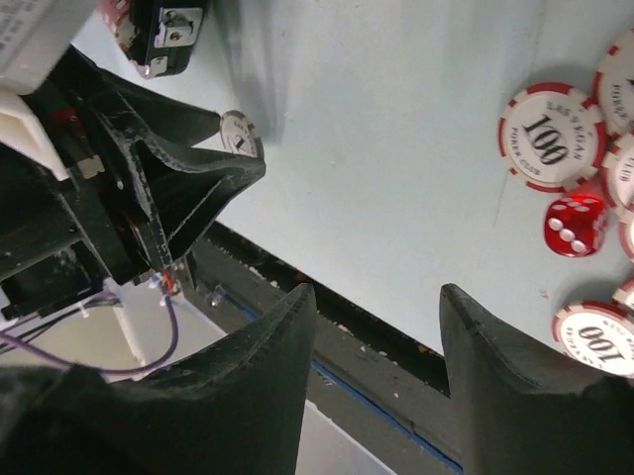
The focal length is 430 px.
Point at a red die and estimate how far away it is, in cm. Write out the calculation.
Pixel: (577, 213)
Opposite edges: (544, 225), (606, 225)
Apparent span = 606 - 544 = 62 px
Physical span ≈ 2.2 cm
Distance from the camera = focal length · physical span / apparent span = 430 · 2.2 / 62 = 15.3 cm
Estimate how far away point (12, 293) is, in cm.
36.7
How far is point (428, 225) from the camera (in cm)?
21.3
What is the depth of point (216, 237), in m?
0.386
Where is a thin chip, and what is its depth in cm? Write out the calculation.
Pixel: (551, 129)
Opposite edges: (552, 83), (552, 192)
Apparent span = 192 - 83 = 109 px
Physical span ≈ 3.9 cm
Distance from the camera = focal length · physical span / apparent span = 430 · 3.9 / 109 = 15.4 cm
